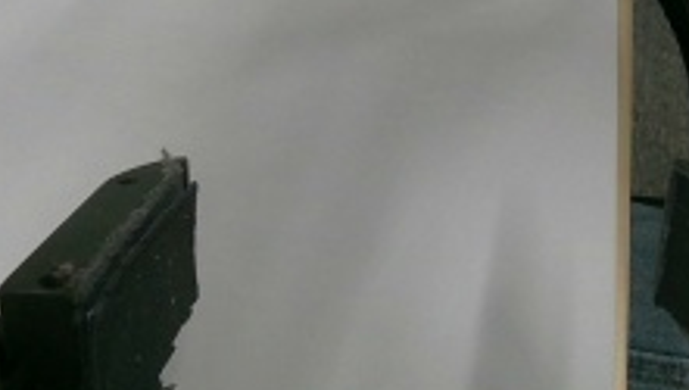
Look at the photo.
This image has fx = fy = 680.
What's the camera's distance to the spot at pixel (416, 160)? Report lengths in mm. 181 mm.
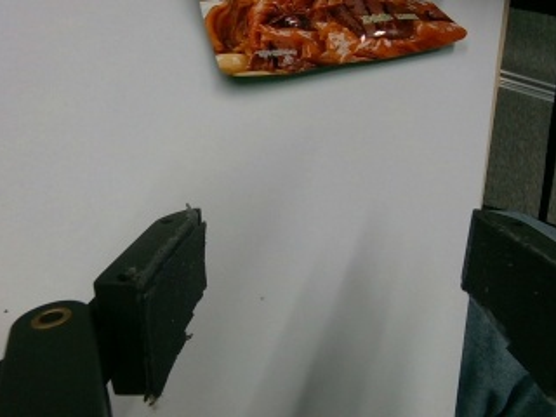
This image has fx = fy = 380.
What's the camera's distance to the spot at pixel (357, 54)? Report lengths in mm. 230 mm.
